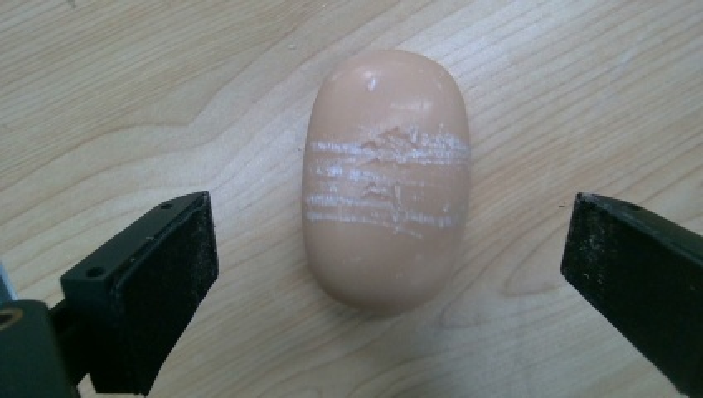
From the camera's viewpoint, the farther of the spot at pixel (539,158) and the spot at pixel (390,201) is the spot at pixel (539,158).
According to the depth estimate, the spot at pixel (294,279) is 14 centimetres from the camera.
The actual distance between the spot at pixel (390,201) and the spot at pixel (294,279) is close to 5 centimetres.
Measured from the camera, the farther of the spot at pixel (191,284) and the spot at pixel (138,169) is the spot at pixel (138,169).
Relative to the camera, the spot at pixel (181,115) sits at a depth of 15 centimetres.
